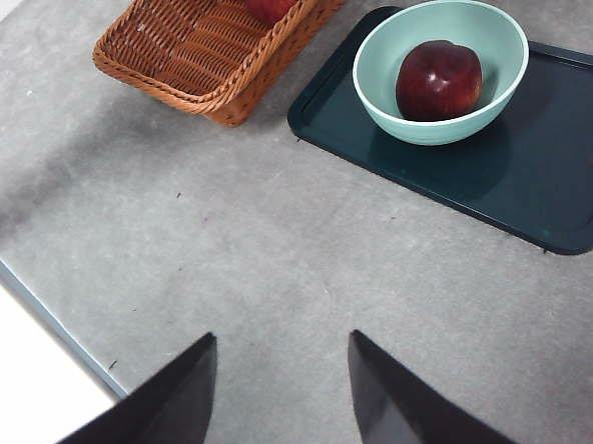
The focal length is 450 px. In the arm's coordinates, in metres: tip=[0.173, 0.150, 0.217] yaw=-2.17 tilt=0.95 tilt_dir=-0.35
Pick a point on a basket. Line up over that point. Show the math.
Basket: pixel (202, 55)
Where the gripper would land: (383, 439)
Gap right in the image ≈ -0.145 m
Gap up in the image ≈ 0.381 m
Image right, in the arm's axes = (cos(yaw), sin(yaw)) = (cos(-2.17), sin(-2.17)) = (-0.564, -0.826)
Image up, in the arm's axes = (-sin(yaw), cos(yaw)) = (0.826, -0.564)
Move = gap right × image right + gap up × image up = -0.145 × (-0.564, -0.826) + 0.381 × (0.826, -0.564) = (0.396, -0.095) m
Target = tip + move = (0.173, 0.150) + (0.396, -0.095) = (0.569, 0.055) m
Distance to move = √(0.396² + (-0.095)²) = 0.407 m
Already lined up (within 0.02 m)? 0.407 ≥ 0.02, so no
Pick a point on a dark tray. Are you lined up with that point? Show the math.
Dark tray: pixel (520, 175)
Where the gripper would land: (383, 439)
Gap right in the image ≈ 0.118 m
Gap up in the image ≈ 0.173 m
Image right, in the arm's axes = (cos(yaw), sin(yaw)) = (cos(-2.17), sin(-2.17)) = (-0.564, -0.826)
Image up, in the arm's axes = (-sin(yaw), cos(yaw)) = (0.826, -0.564)
Move = gap right × image right + gap up × image up = 0.118 × (-0.564, -0.826) + 0.173 × (0.826, -0.564) = (0.076, -0.195) m
Target = tip + move = (0.173, 0.150) + (0.076, -0.195) = (0.249, -0.045) m
Distance to move = √(0.076² + (-0.195)²) = 0.209 m
Lined up (within 0.02 m)? 0.209 ≥ 0.02, so no
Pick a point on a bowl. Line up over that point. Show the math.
Bowl: pixel (476, 25)
Where the gripper would land: (383, 439)
Gap right in the image ≈ 0.108 m
Gap up in the image ≈ 0.281 m
Image right, in the arm's axes = (cos(yaw), sin(yaw)) = (cos(-2.17), sin(-2.17)) = (-0.564, -0.826)
Image up, in the arm's axes = (-sin(yaw), cos(yaw)) = (0.826, -0.564)
Move = gap right × image right + gap up × image up = 0.108 × (-0.564, -0.826) + 0.281 × (0.826, -0.564) = (0.171, -0.248) m
Target = tip + move = (0.173, 0.150) + (0.171, -0.248) = (0.344, -0.098) m
Distance to move = √(0.171² + (-0.248)²) = 0.301 m
Already lined up (within 0.02 m)? 0.301 ≥ 0.02, so no
